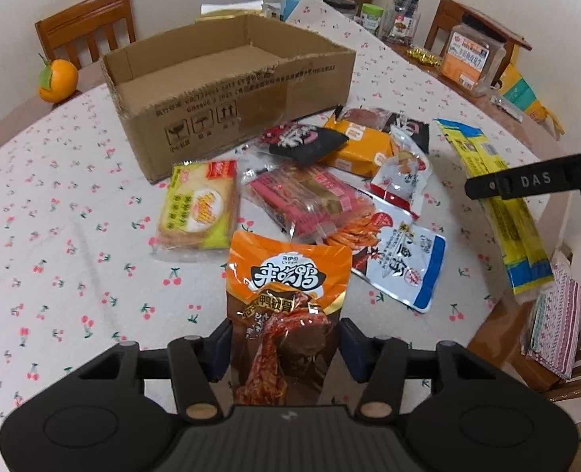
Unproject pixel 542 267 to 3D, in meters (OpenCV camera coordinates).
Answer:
(0.186, 0.020, 0.159)

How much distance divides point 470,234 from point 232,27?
45.6 centimetres

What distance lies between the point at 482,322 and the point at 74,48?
1366mm

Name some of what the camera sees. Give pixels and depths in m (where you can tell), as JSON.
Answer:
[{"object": "open cardboard box", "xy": [228, 105], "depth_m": 0.240}, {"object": "cherry-print cloth", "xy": [73, 224], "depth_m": 0.223}, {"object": "orange duck-snack pouch", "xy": [288, 288], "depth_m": 0.144}, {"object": "orange fruit", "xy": [57, 79]}]

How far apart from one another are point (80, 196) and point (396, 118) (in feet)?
1.136

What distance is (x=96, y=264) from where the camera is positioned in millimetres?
203

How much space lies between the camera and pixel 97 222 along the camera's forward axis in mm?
226

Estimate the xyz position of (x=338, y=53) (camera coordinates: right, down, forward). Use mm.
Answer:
(50, -191, 266)

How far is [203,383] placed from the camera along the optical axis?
69mm

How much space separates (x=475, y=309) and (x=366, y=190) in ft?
0.464

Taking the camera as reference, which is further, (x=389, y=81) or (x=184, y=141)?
(x=389, y=81)

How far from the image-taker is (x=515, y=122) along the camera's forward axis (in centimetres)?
41.0

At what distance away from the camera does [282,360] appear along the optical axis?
0.418 feet

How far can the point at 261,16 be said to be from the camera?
0.369 metres

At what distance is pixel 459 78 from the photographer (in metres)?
0.423

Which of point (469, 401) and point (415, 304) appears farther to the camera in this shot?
point (415, 304)

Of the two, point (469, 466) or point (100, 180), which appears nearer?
point (469, 466)

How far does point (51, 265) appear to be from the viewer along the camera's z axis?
198 millimetres
